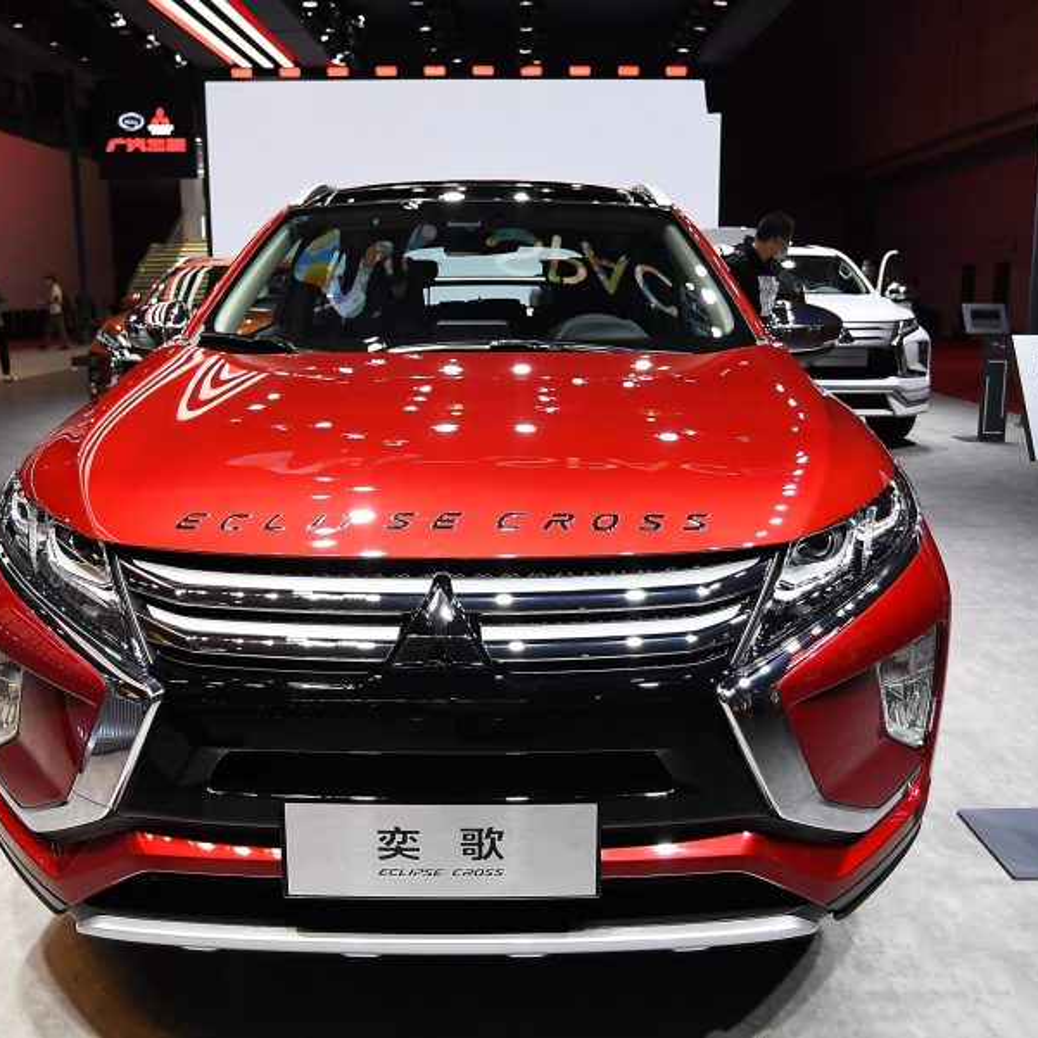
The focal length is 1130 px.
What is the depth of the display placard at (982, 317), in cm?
864.8
